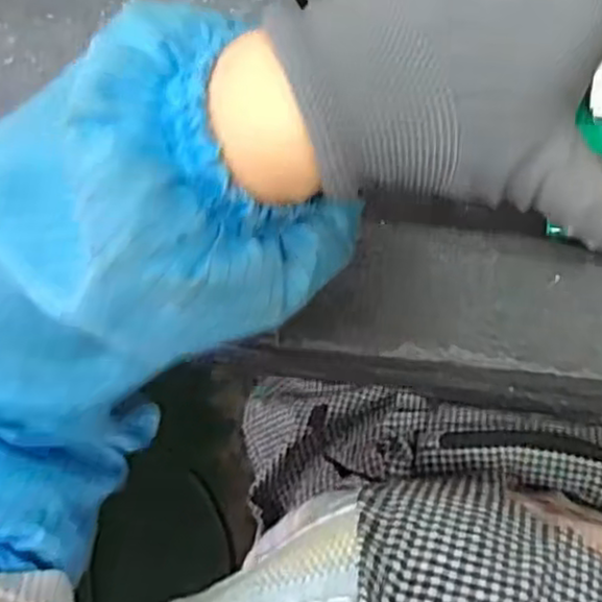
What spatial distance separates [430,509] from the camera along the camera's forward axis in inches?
10.25

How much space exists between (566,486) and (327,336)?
15.1cm

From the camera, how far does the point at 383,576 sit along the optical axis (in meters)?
0.232

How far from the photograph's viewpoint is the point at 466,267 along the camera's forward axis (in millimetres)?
331

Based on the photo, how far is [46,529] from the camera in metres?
0.257

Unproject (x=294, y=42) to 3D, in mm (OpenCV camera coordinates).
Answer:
(-2, -72, 191)

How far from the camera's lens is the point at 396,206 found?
0.337 meters

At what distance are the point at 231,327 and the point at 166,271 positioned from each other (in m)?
0.027

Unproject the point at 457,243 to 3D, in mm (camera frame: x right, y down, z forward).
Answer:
(75, -27, 331)

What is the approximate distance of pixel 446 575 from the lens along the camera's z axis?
0.235 metres

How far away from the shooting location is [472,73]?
0.188 meters

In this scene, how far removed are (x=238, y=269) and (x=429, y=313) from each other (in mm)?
160

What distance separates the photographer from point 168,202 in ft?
0.633

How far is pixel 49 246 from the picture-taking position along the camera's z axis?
0.209 meters

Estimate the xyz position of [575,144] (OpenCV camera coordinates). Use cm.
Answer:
(8.3, -4.6, 19.9)
